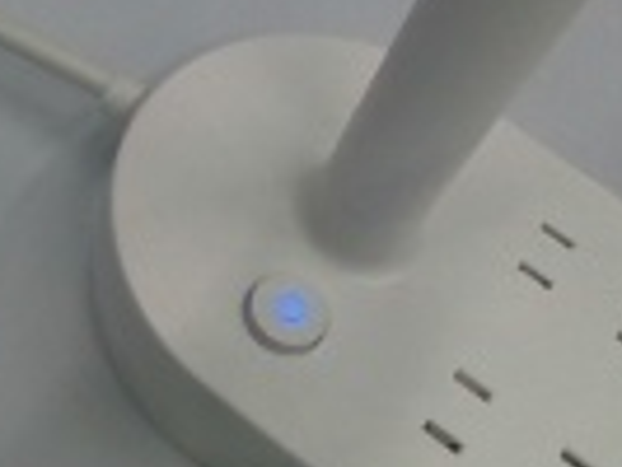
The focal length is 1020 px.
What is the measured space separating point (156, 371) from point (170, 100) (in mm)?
58

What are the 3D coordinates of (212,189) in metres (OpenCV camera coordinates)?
(-0.020, -0.009, 0.206)

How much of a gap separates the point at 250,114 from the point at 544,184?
69 mm

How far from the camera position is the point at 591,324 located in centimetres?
21.6

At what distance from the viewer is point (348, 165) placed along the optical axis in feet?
0.616

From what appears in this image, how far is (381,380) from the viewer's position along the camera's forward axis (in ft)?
0.643

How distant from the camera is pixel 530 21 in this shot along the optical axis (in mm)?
146

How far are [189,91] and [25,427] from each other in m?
0.077

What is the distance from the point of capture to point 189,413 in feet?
0.643

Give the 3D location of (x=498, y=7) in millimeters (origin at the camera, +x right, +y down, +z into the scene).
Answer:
(27, -33, 145)

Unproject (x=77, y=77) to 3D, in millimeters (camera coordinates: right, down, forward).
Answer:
(-54, -36, 227)

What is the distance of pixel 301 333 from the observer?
0.193 m

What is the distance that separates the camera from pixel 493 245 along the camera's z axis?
0.719 feet

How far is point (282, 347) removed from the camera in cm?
19.2

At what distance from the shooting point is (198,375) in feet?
0.613
